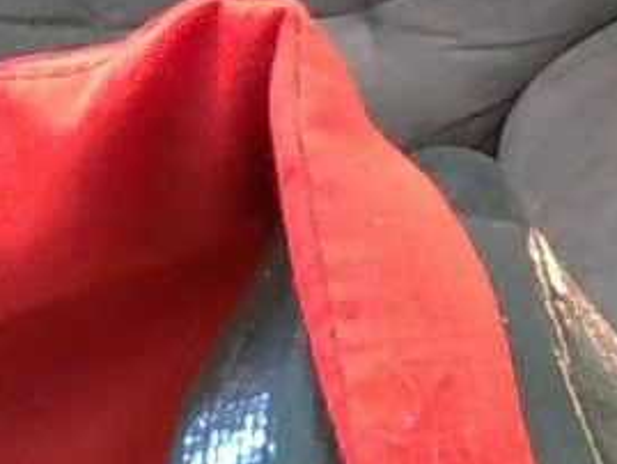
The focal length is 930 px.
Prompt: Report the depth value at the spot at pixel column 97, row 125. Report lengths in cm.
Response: 7.6 cm

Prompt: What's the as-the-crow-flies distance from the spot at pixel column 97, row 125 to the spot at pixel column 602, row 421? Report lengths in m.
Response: 0.044 m

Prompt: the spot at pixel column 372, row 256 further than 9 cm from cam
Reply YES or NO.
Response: NO

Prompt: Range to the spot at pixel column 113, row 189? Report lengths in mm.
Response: 78 mm

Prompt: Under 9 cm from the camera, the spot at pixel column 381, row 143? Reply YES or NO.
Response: YES

